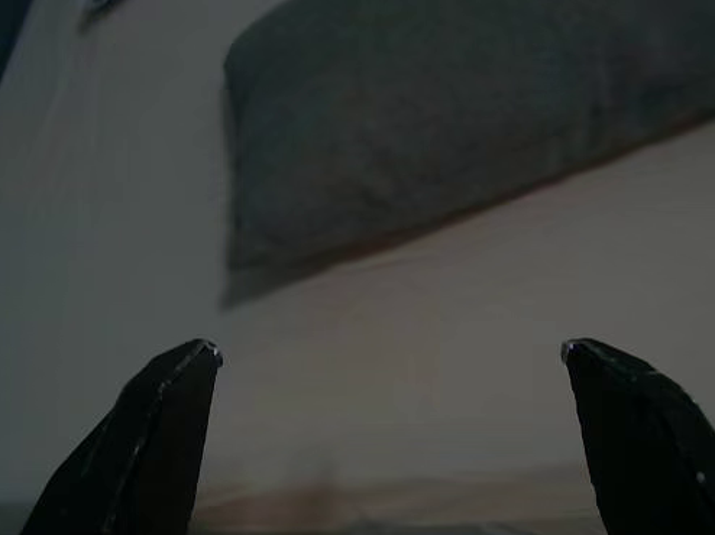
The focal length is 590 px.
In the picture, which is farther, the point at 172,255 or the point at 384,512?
the point at 172,255

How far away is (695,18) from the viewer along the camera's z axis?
1.131ft

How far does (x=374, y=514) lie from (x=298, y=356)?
0.379 ft

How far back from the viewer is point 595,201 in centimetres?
40.9

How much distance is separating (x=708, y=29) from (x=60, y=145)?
0.570 metres

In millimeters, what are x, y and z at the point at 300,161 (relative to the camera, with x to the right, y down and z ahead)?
(-35, -64, 363)

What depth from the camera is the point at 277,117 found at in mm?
389

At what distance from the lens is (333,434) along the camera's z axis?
37.7 cm

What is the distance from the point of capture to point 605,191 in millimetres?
412

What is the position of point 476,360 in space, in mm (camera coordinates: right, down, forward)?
(75, 59, 372)

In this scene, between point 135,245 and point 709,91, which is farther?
point 135,245

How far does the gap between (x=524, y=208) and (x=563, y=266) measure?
5.3 centimetres

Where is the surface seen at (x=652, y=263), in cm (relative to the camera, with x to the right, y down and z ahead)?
(18.7, -0.2, 37.8)

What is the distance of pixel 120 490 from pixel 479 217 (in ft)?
1.231

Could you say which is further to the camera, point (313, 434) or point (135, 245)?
point (135, 245)

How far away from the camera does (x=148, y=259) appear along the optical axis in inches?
19.51

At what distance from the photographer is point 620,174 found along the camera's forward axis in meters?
0.417

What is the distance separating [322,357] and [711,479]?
342 millimetres

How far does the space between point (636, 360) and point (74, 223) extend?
54.2 centimetres

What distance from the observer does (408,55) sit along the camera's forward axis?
36.3 cm

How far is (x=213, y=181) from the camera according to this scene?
519 millimetres
